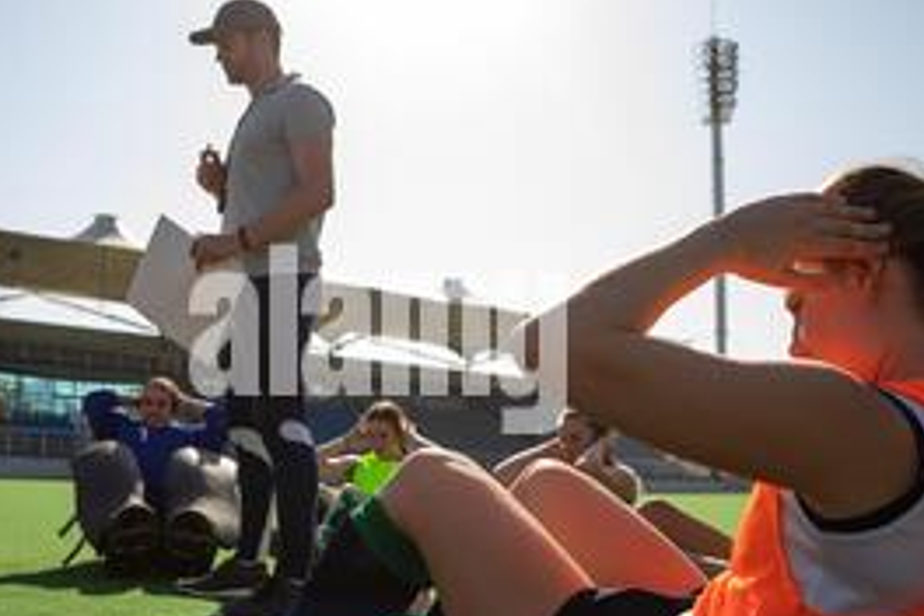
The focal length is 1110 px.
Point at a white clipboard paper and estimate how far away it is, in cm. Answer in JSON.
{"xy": [173, 285], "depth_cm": 316.7}
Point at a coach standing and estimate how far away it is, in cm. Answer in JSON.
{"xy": [257, 222], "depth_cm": 291.2}
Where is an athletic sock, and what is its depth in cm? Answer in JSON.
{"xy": [337, 603], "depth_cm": 159.4}
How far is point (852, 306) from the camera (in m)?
1.266
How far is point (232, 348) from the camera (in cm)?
296.9
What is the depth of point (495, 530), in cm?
142.0
